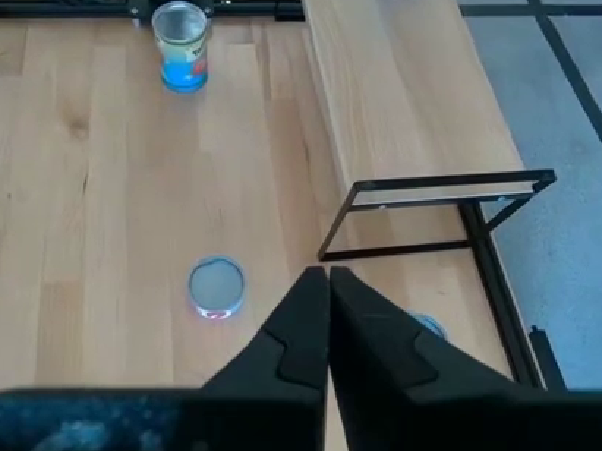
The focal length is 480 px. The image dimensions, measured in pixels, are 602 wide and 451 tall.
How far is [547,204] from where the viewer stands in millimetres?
1706

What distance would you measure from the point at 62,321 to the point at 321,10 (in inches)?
18.28

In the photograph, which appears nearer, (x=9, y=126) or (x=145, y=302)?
(x=145, y=302)

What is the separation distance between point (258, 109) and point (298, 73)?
9.2 cm

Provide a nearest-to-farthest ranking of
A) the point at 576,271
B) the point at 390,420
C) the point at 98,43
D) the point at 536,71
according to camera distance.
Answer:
the point at 390,420 < the point at 98,43 < the point at 576,271 < the point at 536,71

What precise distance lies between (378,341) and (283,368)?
0.016 m

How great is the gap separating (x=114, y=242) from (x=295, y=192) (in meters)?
0.233

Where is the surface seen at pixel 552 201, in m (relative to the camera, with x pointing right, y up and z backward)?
(0.885, 0.086, -1.714)

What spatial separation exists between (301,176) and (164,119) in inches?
7.96

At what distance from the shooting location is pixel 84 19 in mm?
679

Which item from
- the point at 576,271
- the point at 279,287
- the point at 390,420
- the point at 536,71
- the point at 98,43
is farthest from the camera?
the point at 536,71

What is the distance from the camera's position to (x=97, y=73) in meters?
0.644

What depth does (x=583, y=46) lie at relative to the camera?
2.073 metres

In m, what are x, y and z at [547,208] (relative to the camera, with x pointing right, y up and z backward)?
(0.856, 0.060, -1.698)

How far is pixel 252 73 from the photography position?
0.689 metres

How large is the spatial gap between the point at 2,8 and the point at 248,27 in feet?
1.189

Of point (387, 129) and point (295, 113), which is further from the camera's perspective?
point (295, 113)

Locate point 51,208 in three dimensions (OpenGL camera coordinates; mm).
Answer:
(-303, 20, -552)

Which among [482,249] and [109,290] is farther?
[482,249]

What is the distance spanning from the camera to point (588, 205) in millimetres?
1735

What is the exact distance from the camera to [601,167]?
1.817 metres

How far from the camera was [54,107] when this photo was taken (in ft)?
1.998

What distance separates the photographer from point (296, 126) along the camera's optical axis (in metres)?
0.664
